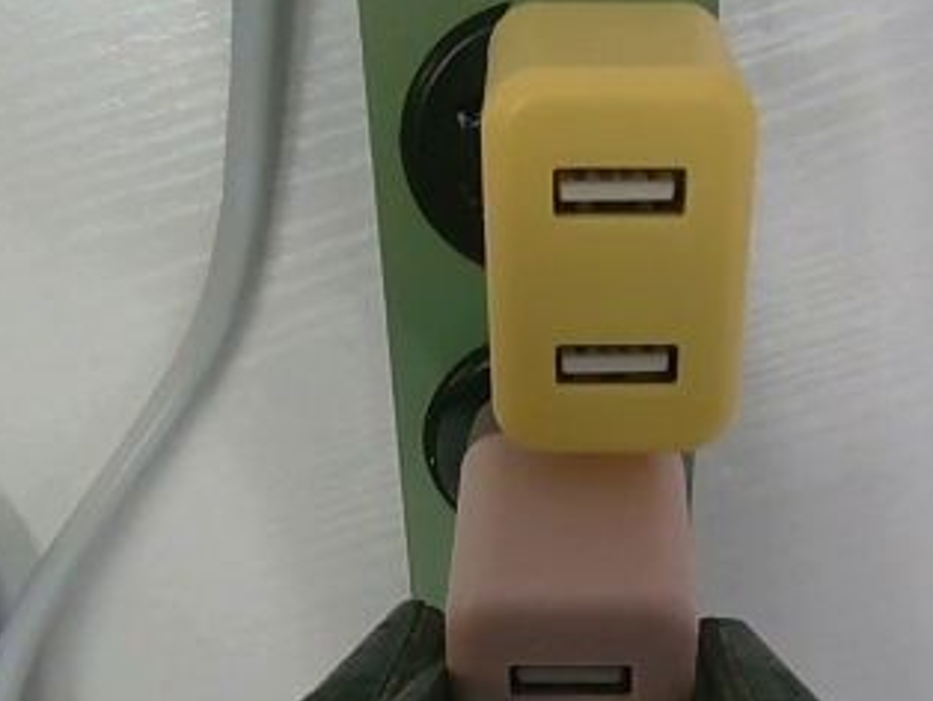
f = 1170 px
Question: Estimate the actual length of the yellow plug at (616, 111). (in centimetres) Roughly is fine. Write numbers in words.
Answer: Five centimetres.

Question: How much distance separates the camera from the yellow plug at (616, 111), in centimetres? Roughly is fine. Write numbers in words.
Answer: Ten centimetres.

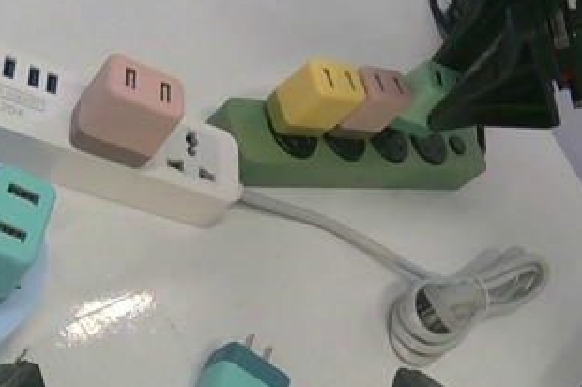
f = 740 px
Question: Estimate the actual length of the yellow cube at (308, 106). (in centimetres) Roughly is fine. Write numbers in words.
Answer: Six centimetres.

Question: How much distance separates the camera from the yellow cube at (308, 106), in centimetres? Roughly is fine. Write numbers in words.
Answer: Forty-two centimetres.

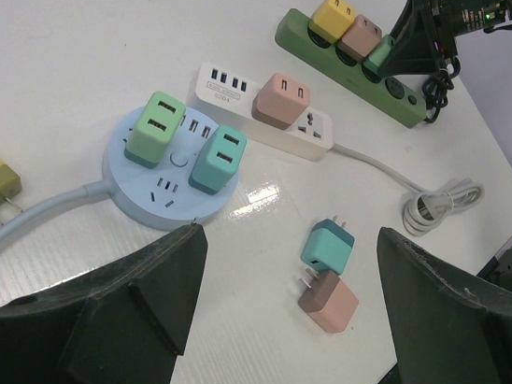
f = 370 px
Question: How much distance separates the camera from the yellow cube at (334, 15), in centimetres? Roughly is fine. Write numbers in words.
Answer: Forty-three centimetres.

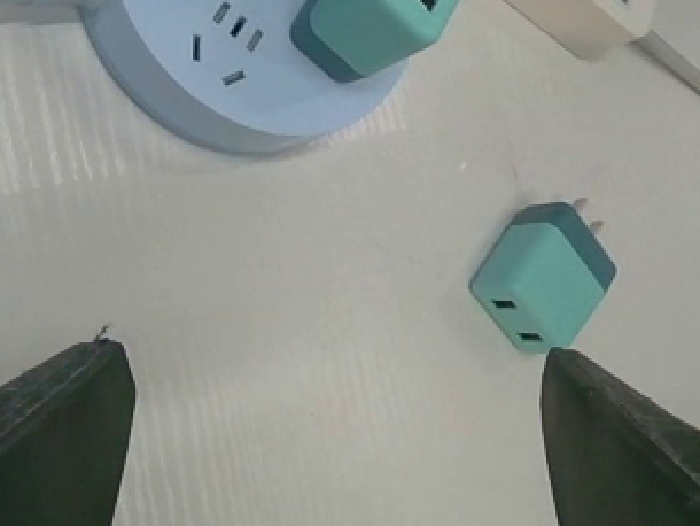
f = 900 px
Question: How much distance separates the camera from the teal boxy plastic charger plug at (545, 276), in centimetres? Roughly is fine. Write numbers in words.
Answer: Thirty-three centimetres.

